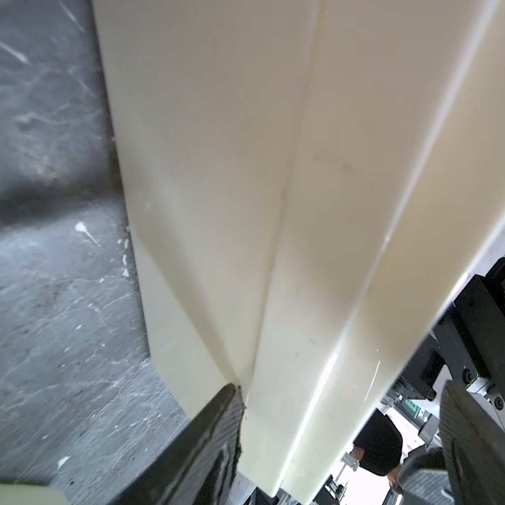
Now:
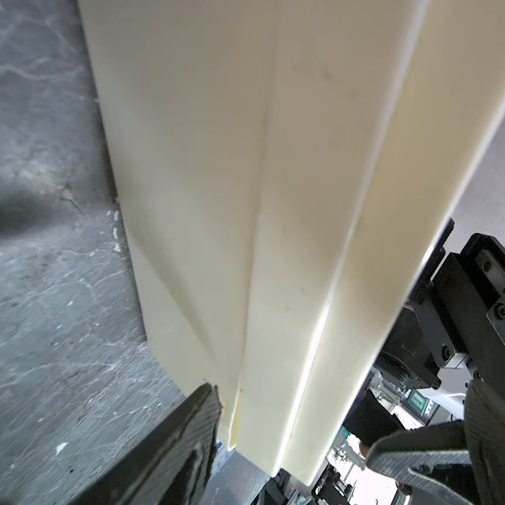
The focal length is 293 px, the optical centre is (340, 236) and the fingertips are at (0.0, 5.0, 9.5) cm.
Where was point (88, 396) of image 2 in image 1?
[91, 412]
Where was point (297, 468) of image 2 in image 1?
[296, 490]
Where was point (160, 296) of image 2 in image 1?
[169, 309]
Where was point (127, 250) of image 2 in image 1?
[135, 274]
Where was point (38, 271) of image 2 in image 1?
[49, 300]
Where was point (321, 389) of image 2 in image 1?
[325, 422]
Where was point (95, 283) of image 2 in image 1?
[103, 306]
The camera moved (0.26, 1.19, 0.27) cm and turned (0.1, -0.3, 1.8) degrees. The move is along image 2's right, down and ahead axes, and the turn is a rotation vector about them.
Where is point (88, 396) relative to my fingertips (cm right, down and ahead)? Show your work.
Same point in image 1: (91, 412)
Lens distortion: small
Corrected for the turn = (91, 412) rotated by (-0.1, 0.3, -1.8) degrees = (99, 420)
Parallax in y = 420 - 396 = 24 px
Pixels from centre = 420 - 236 = 184 px
Depth = (focal length * move down - pixels from centre * move ahead) / parallax = (293 * 1.19 - 184 * 0.27) / 24 = (348.67 - 49.68) / 24 = 298.99 / 24 = 12.5 cm
Right of the camera: about -10.8 cm
Down from the camera: about 6.4 cm
Offset = (right, down, depth) - fingertips = (-10.8, 6.4, 12.5) - (0.0, 5.0, 9.5) = (-10.8, 1.4, 3.0) cm
Between the fingers? no
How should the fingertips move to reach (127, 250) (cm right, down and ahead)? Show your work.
Same point in image 1: (135, 274)
Lens distortion: small
Corrected for the turn = (135, 274) rotated by (-0.1, 0.3, -1.8) degrees = (139, 281)
Parallax in y = 281 - 250 = 31 px
Pixels from centre = 281 - 236 = 45 px
Depth = (focal length * move down - pixels from centre * move ahead) / parallax = (293 * 1.19 - 45 * 0.27) / 31 = (348.67 - 12.15) / 31 = 336.52 / 31 = 10.9 cm
Right of the camera = (x - centre x) * depth / focal length = (127 - 340) * 10.9 / 293 = -7.9 cm
Down from the camera = (y - centre y) * depth / focal length = (250 - 236) * 10.9 / 293 = 0.5 cm
Offset = (right, down, depth) - fingertips = (-7.9, 0.5, 10.9) - (0.0, 5.0, 9.5) = (-7.9, -4.5, 1.4) cm
Between the fingers? no
